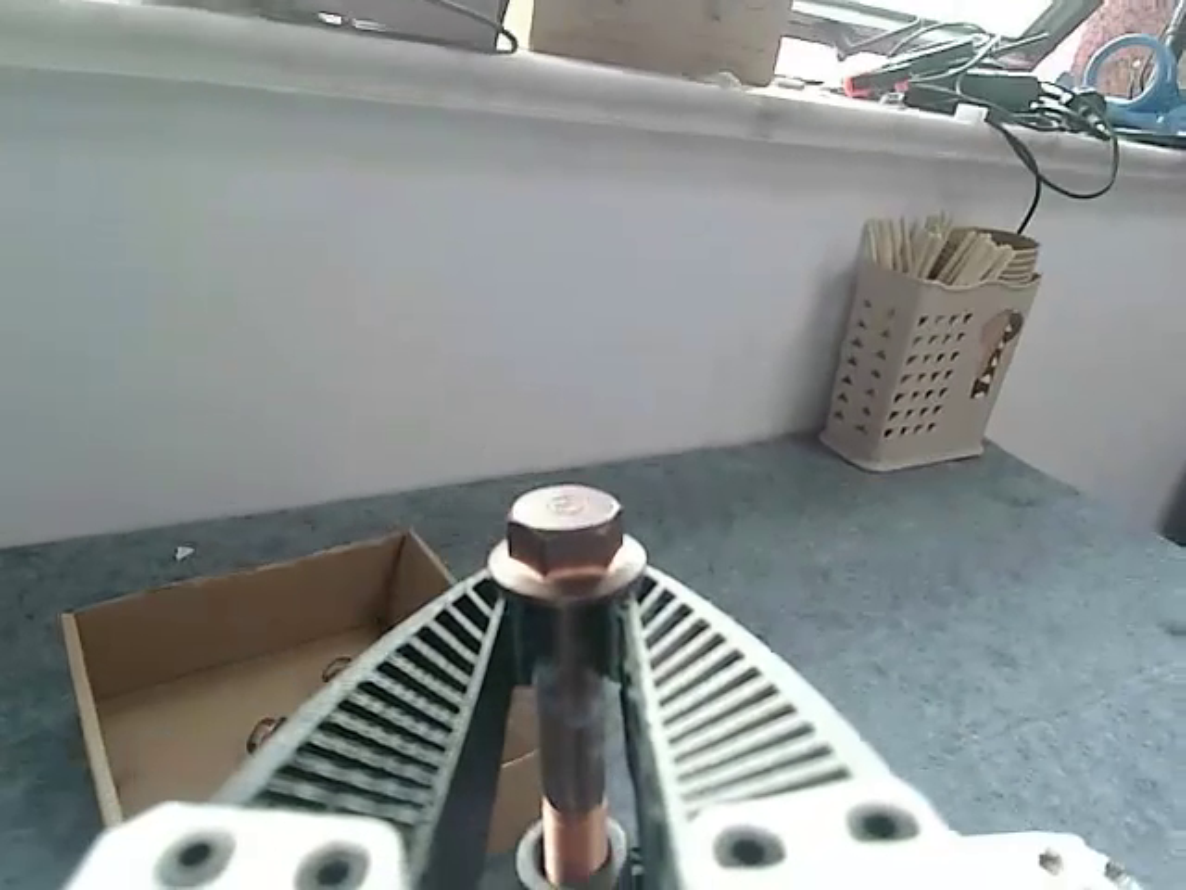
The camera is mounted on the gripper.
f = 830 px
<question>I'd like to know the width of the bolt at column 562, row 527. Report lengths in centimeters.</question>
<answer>~1.6 cm</answer>
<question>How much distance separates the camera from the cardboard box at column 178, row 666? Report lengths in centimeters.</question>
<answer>~36.1 cm</answer>
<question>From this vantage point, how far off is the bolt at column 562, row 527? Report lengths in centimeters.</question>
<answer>~11.4 cm</answer>
